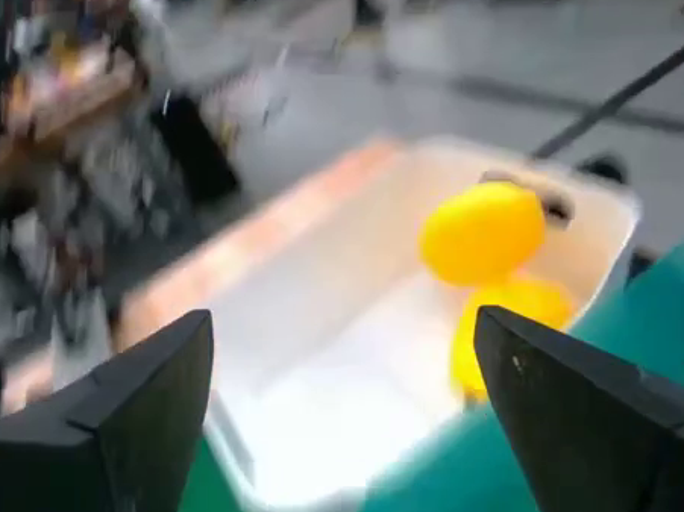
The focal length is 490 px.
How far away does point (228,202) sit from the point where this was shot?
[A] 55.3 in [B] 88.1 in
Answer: B
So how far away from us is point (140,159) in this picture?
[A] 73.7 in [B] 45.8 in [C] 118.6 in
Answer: A
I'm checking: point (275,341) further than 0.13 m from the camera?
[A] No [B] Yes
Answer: B
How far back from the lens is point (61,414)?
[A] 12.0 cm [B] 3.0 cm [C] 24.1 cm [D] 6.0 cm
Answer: D
